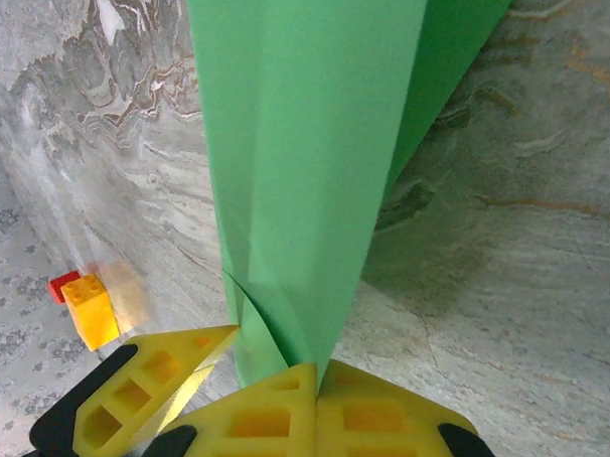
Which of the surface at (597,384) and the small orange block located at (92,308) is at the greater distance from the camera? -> For the surface at (597,384) versus the small orange block located at (92,308), the deeper object is the small orange block located at (92,308).
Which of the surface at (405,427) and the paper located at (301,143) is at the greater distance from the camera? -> For the surface at (405,427) versus the paper located at (301,143), the deeper object is the paper located at (301,143).
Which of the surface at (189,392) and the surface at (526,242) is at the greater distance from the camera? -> For the surface at (189,392) versus the surface at (526,242), the deeper object is the surface at (189,392).
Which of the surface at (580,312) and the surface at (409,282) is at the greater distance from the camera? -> For the surface at (580,312) versus the surface at (409,282), the deeper object is the surface at (409,282).
